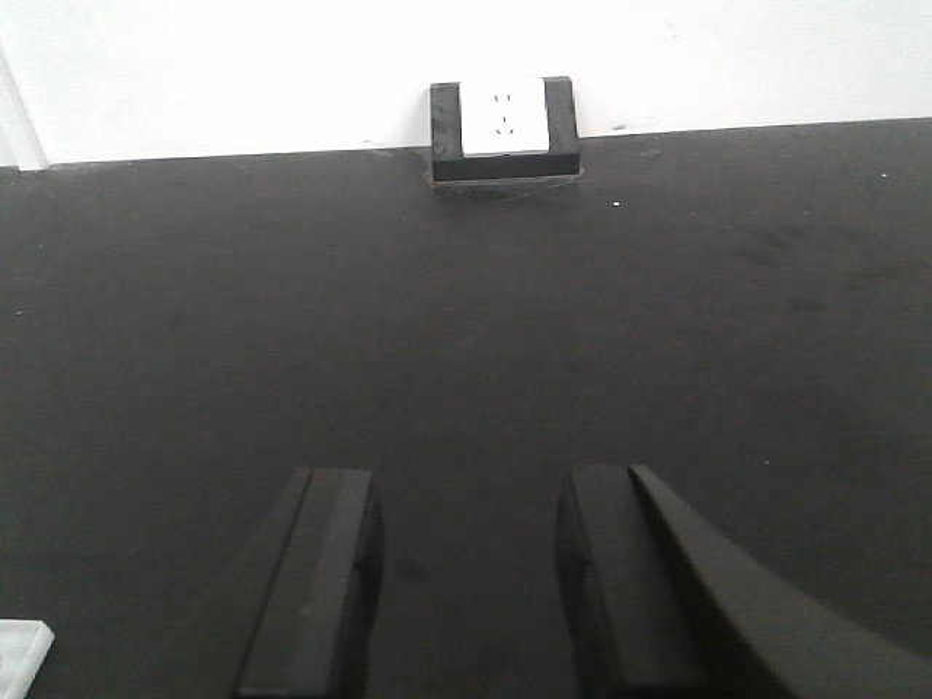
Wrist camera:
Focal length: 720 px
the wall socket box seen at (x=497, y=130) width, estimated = 144 mm
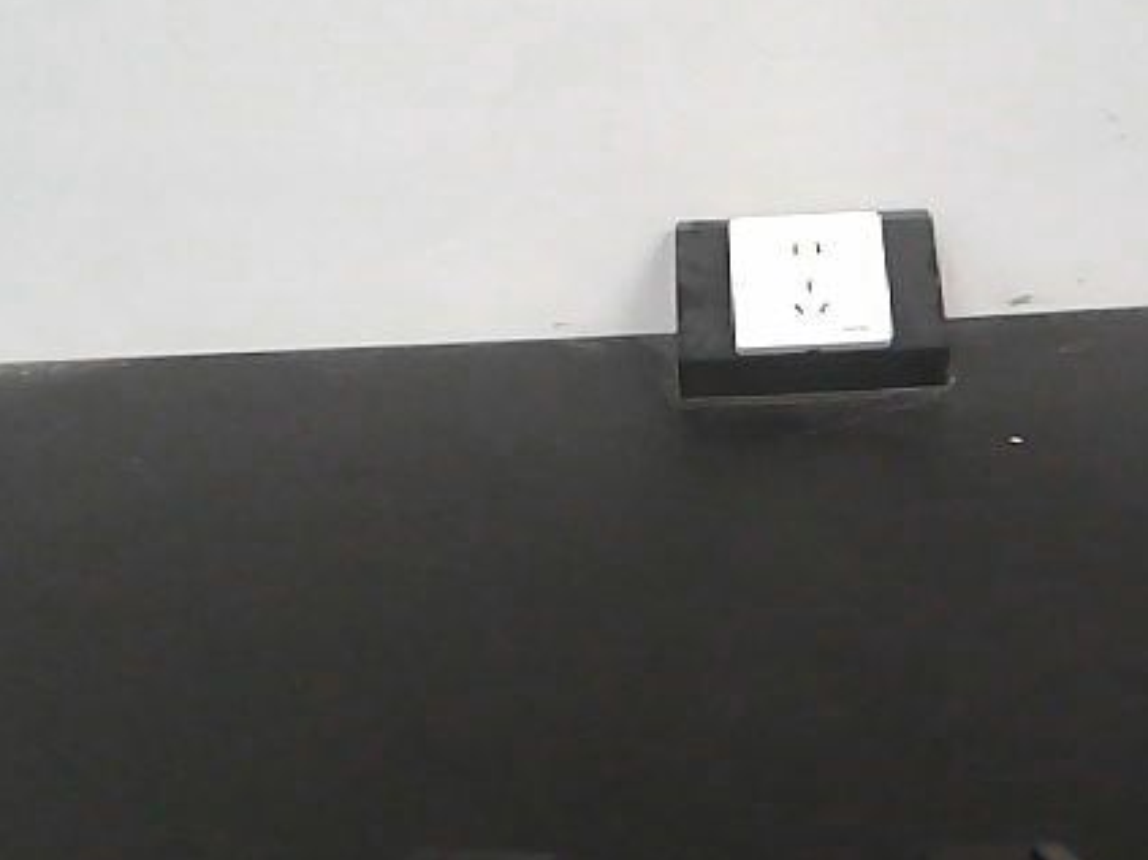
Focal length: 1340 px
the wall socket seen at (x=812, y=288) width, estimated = 86 mm
